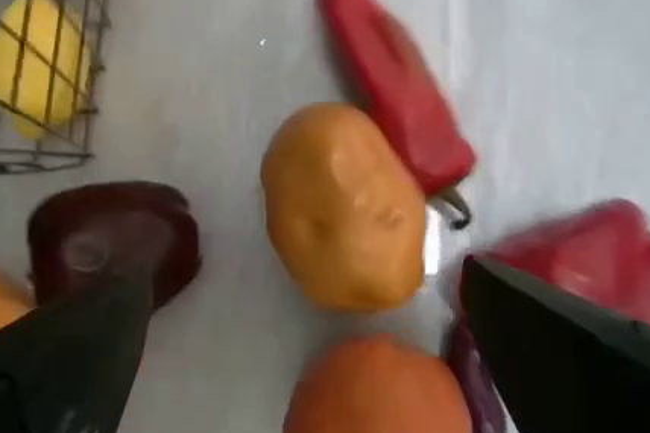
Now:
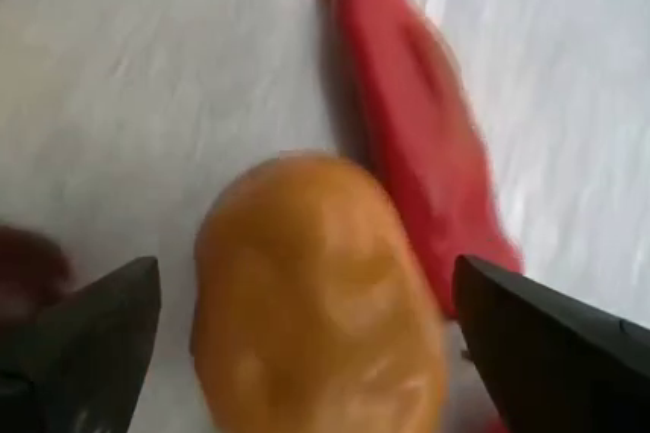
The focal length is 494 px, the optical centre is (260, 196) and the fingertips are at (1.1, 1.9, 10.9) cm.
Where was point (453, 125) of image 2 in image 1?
[413, 76]
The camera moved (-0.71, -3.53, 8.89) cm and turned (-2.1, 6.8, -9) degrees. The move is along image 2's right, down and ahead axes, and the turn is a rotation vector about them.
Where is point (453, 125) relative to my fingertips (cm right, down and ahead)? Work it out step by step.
Match in image 1: (413, 76)
Lens distortion: small
Without the rotation = (413, 76) rotated by (2.1, -6.8, 9) degrees = (370, 81)
Shift in x = 370 − 453 = -83 px
Pixels from centre = 370 − 260 = 110 px
Depth = (focal length × move right − pixels from centre × move ahead) ÷ shift = (494 × (-0.71) − 110 × 8.89) ÷ (-83) = (-350.74 − 977.9) ÷ (-83) = -1328.64 ÷ (-83) = 16.0 cm
Right of the camera = (x − centre x) × depth ÷ focal length = (453 − 260) × 16.0 ÷ 494 = 6.3 cm
Down from the camera = (y − centre y) × depth ÷ focal length = (125 − 196) × 16.0 ÷ 494 = -2.3 cm
From the fingertips = (right, down, depth) − fingertips = (6.3, -2.3, 16.0) − (1.1, 1.9, 10.9) = (5.2, -4.2, 5.1) cm
Between the fingers? no
